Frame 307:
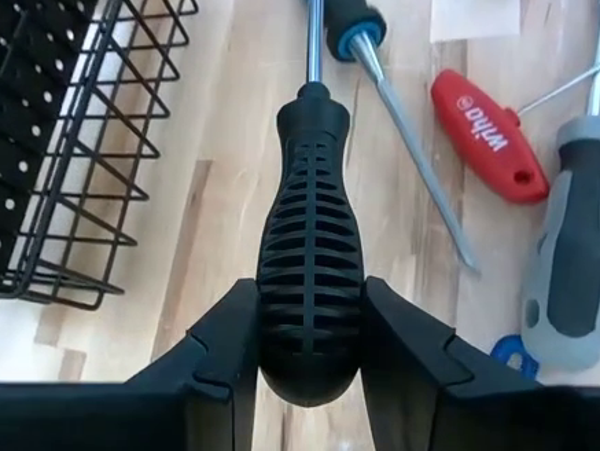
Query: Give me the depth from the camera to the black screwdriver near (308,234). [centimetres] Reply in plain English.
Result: From the viewpoint of this photo, the black screwdriver near (308,234) is 10.7 cm away.
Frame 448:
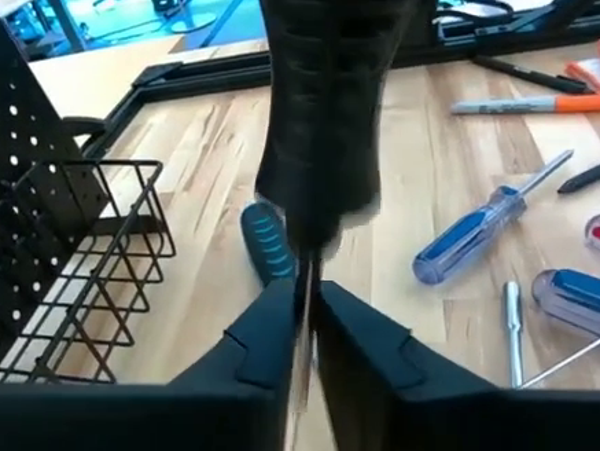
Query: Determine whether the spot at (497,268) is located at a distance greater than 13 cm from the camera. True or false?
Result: true
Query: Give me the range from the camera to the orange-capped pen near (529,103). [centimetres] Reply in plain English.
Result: Along the camera's viewing axis, the orange-capped pen near (529,103) is 41.8 cm out.
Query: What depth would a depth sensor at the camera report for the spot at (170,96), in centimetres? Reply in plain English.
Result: The spot at (170,96) has a depth from the camera of 59.6 cm.
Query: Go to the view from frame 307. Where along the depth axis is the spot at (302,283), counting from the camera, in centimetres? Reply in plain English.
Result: The depth of the spot at (302,283) is 10.3 cm.
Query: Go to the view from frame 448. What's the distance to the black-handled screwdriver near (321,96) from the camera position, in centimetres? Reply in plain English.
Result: The depth of the black-handled screwdriver near (321,96) is 7.6 cm.
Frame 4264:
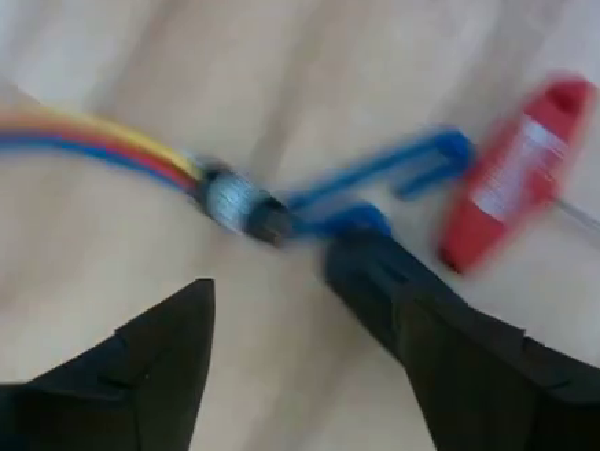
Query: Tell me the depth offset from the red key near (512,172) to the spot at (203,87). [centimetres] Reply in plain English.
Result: Behind the red key near (512,172), at a greater camera distance, sits the spot at (203,87), by 3.2 cm.
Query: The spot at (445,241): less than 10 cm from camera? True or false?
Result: false
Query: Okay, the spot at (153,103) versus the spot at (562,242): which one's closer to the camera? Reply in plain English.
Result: Comparing the spot at (153,103) and the spot at (562,242), the smaller distance from the camera belongs to the spot at (562,242).
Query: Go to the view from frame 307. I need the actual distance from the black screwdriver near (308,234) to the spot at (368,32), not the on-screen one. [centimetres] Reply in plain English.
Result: The straight-line distance between the black screwdriver near (308,234) and the spot at (368,32) is 17.6 cm.
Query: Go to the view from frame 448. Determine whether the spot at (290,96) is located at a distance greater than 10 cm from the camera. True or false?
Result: false
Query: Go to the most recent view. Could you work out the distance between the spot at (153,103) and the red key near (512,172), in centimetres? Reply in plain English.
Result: The direct distance between the spot at (153,103) and the red key near (512,172) works out to 14.6 cm.
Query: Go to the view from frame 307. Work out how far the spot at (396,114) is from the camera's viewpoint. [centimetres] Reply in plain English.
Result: From the lens, the spot at (396,114) is about 23.1 cm away.
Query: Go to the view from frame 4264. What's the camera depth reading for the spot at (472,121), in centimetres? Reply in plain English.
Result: The spot at (472,121) is at a depth of 17.4 cm.
